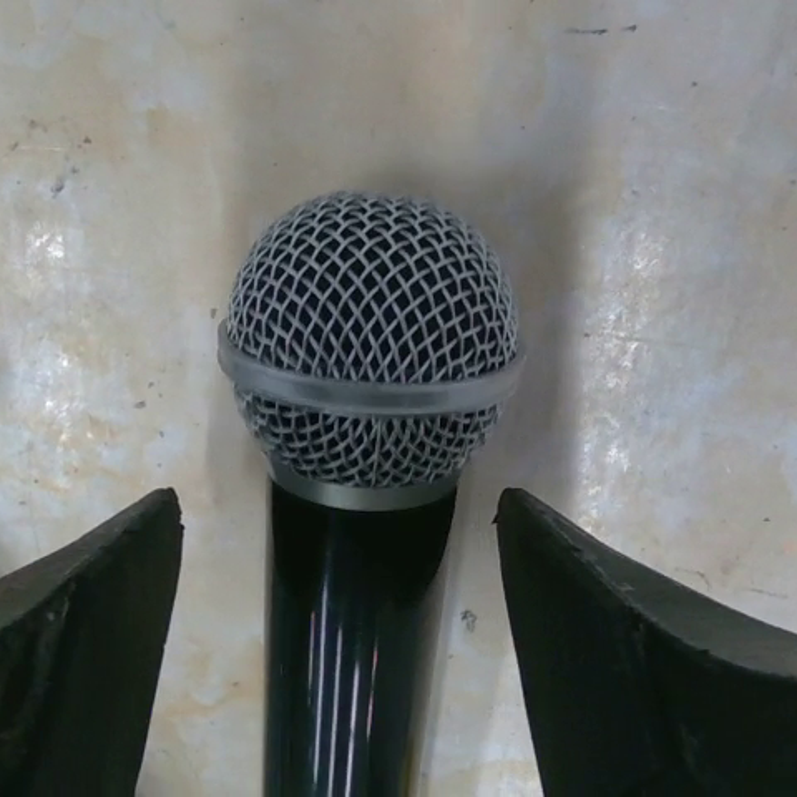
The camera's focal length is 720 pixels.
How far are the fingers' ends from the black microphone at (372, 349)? I'd put it at 2.0 inches.
